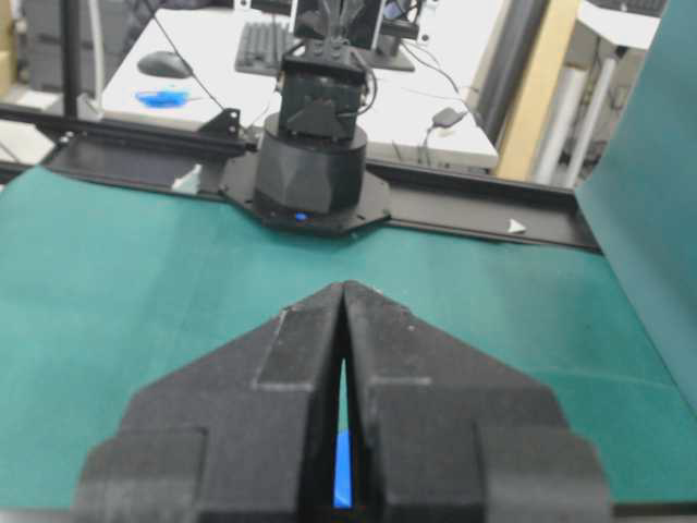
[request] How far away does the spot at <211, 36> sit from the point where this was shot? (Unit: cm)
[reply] Roughly 152.6 cm.
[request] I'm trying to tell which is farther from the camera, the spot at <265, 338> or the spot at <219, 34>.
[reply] The spot at <219, 34>.
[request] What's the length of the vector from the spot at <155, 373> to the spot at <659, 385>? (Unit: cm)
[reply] Roughly 43.7 cm.
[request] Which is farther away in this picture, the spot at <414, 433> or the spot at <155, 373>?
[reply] The spot at <155, 373>.
